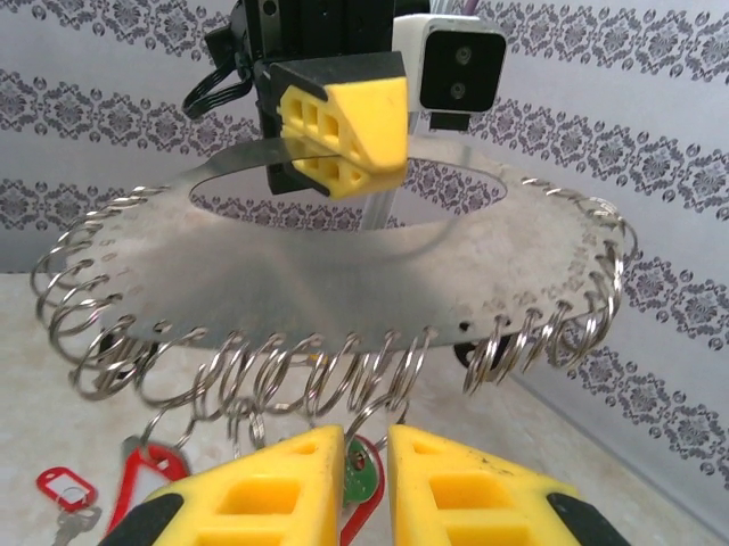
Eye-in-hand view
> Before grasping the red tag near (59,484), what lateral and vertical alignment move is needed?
The gripper is lined up with the red tag near (59,484) once it moves 231 millimeters to the left and 215 millimeters down.
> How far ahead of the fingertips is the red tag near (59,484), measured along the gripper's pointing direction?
Only counting the approach direction, the red tag near (59,484) is forward of the fingertip plane by 167 millimeters.
